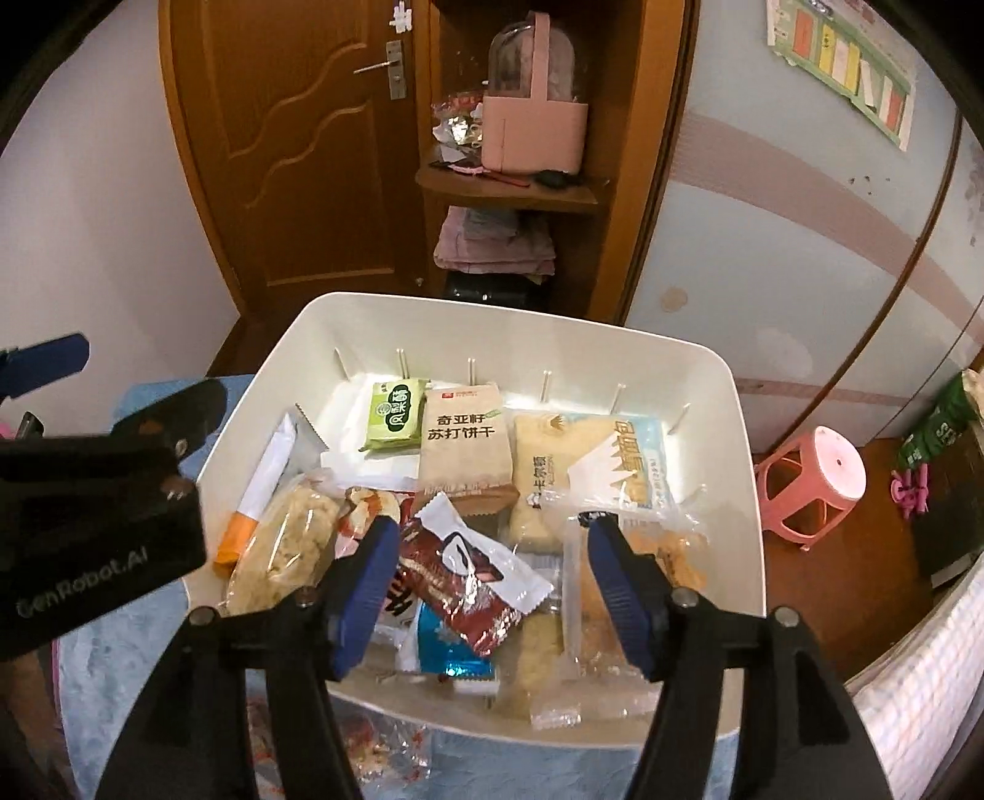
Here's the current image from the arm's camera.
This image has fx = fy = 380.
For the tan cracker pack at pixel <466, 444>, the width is 58 mm.
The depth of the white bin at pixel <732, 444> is 200 mm.
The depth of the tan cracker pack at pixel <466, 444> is 246 mm.
